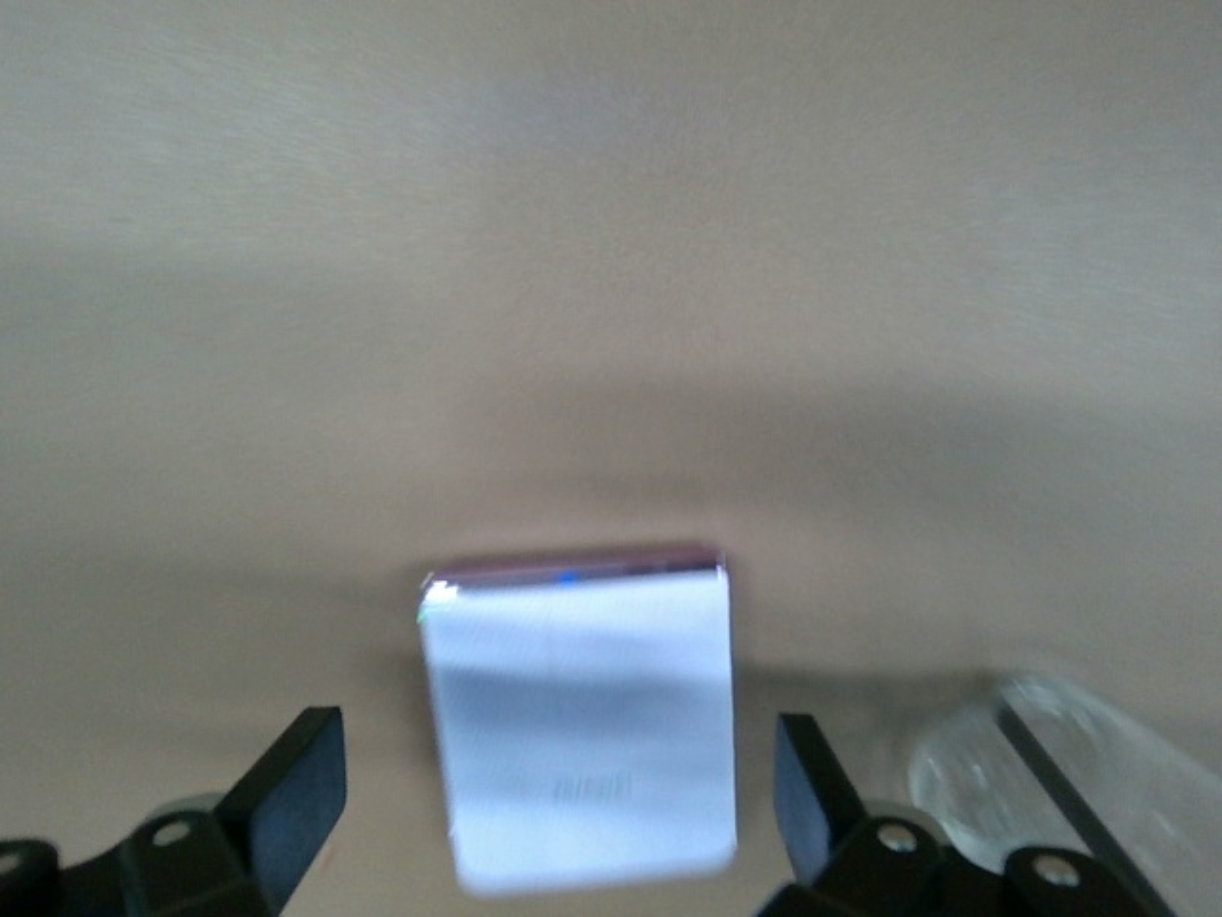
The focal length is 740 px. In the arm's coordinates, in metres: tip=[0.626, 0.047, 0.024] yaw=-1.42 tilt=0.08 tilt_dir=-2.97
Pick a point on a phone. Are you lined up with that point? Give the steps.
Phone: pixel (583, 686)
Where the gripper would land: (571, 687)
Gap right in the picture: about 0.003 m
Gap up in the picture: about 0.001 m
Picture right, in the arm's axes = (cos(yaw), sin(yaw)) = (cos(-1.42), sin(-1.42)) = (0.150, -0.989)
Picture up, in the arm's axes = (-sin(yaw), cos(yaw)) = (0.989, 0.150)
Move = gap right * picture right + gap up * picture up = 0.003 * (0.150, -0.989) + 0.001 * (0.989, 0.150) = (0.001, -0.003) m
Target = tip + move = (0.626, 0.047) + (0.001, -0.003) = (0.627, 0.044) m
Distance to move = sqrt(0.001^2 + (-0.003)^2) = 0.003 m
Lined up (within 0.02 m)? 0.003 < 0.02, so yes
